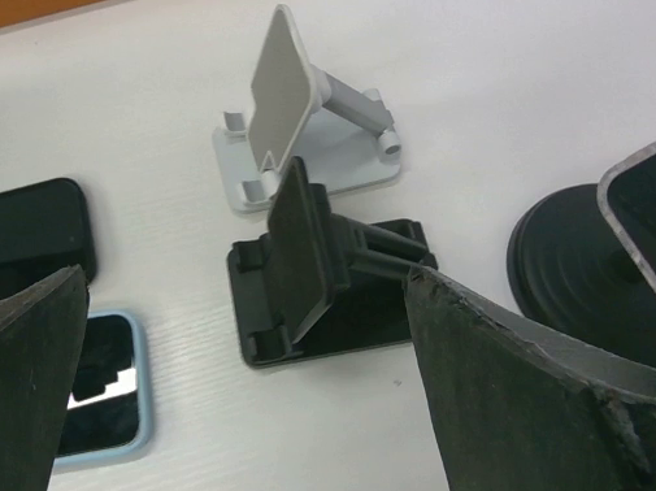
Query: If I poke the phone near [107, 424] on its right side, will it slide toward the centre of the photo?
Result: No.
Query: Judged from the camera's view, is the sentence 'the phone is not on the gripper's right' true or false?
Result: True.
